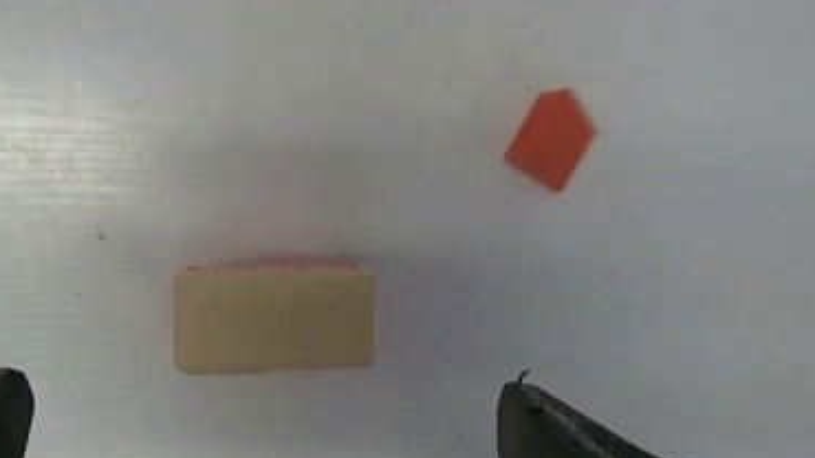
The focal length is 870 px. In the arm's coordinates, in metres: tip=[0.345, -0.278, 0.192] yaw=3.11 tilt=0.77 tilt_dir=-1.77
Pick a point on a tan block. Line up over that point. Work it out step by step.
Tan block: at (245, 320)
Going straight down, the gripper lands at: (215, 313)
Gap right in the picture ≈ 0.008 m
Gap up in the picture ≈ -0.002 m
Picture right, in the arm's axes = (cos(yaw), sin(yaw)) = (cos(3.11), sin(3.11)) = (-1.000, 0.032)
Picture up, in the arm's axes = (-sin(yaw), cos(yaw)) = (-0.032, -1.000)
Move = gap right · picture right + gap up · picture up = 0.008 · (-1.000, 0.032) + (-0.002) · (-0.032, -1.000) = (-0.008, 0.002) m
Goal = tip + move = (0.345, -0.278) + (-0.008, 0.002) = (0.337, -0.276) m
Length of the move = √((-0.008)² + 0.002²) = 0.008 m
Lined up already (within 0.02 m)? 0.008 < 0.02, so yes
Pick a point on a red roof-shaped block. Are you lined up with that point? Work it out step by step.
Red roof-shaped block: at (553, 137)
Going straight down, the gripper lands at: (215, 313)
Gap right in the picture ≈ 0.132 m
Gap up in the picture ≈ 0.057 m
Picture right, in the arm's axes = (cos(yaw), sin(yaw)) = (cos(3.11), sin(3.11)) = (-1.000, 0.032)
Picture up, in the arm's axes = (-sin(yaw), cos(yaw)) = (-0.032, -1.000)
Move = gap right · picture right + gap up · picture up = 0.132 · (-1.000, 0.032) + 0.057 · (-0.032, -1.000) = (-0.134, -0.053) m
Goal = tip + move = (0.345, -0.278) + (-0.134, -0.053) = (0.211, -0.331) m
Length of the move = √((-0.134)² + (-0.053)²) = 0.144 m
Lined up (within 0.02 m)? 0.144 ≥ 0.02, so no
